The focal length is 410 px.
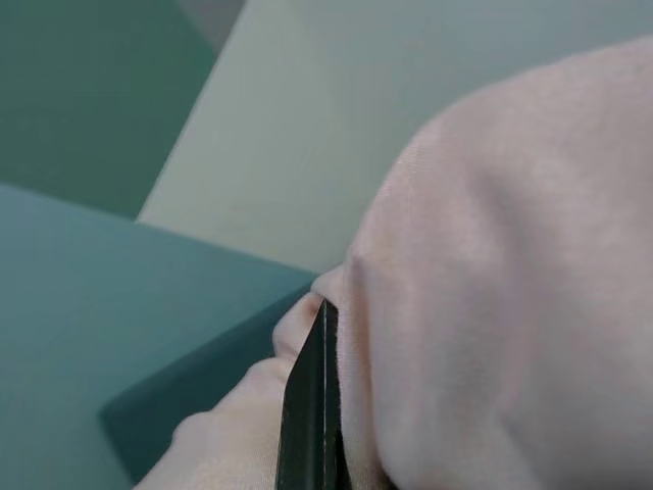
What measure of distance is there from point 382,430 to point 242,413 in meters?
0.049

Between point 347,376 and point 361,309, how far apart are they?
0.46 inches

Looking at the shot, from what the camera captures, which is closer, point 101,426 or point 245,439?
point 245,439

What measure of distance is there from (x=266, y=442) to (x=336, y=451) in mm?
33

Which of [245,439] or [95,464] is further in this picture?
[95,464]

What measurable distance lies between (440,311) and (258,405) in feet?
0.208

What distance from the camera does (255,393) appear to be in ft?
0.370

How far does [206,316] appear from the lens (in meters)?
0.855

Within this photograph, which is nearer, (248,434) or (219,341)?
(248,434)

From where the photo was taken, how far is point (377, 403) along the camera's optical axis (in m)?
0.070

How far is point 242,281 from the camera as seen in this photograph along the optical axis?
89.8cm

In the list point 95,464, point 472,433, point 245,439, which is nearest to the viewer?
point 472,433

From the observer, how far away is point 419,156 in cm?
7.5

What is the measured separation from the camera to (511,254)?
0.199ft

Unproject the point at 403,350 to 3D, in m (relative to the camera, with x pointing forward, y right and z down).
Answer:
(0.067, 0.013, 0.018)

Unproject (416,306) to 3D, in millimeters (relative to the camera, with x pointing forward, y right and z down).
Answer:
(67, 15, 11)

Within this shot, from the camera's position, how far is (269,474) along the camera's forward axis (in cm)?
8.4

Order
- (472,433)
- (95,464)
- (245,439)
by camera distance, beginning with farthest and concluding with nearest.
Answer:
1. (95,464)
2. (245,439)
3. (472,433)

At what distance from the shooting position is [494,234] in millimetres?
62

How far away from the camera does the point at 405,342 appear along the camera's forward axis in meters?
0.067

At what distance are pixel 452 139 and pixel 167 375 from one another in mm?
829

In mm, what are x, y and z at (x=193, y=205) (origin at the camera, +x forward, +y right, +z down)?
(890, -287, -74)
